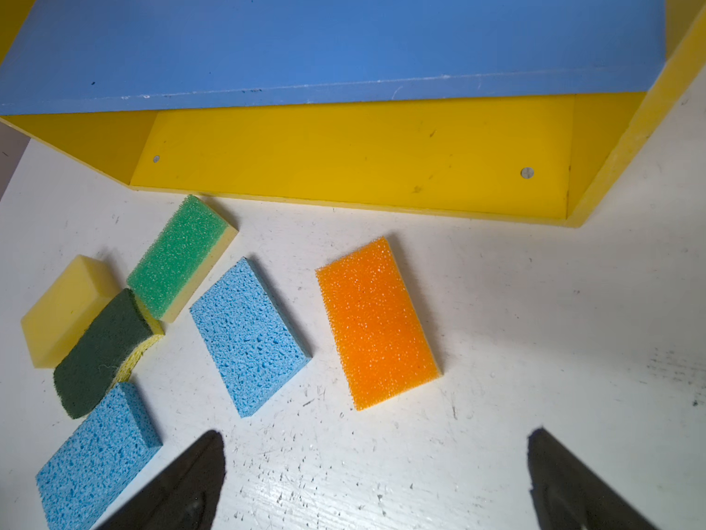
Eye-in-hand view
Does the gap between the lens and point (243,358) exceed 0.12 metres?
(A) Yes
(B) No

(A) Yes

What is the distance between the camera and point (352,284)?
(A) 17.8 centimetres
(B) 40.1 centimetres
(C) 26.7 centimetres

(C) 26.7 centimetres

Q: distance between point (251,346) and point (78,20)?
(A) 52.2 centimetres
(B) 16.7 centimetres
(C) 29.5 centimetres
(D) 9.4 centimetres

(C) 29.5 centimetres

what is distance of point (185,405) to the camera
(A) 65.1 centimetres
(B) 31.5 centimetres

(B) 31.5 centimetres

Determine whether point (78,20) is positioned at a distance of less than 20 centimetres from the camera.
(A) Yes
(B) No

(B) No

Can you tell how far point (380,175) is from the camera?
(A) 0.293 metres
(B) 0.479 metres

(A) 0.293 metres

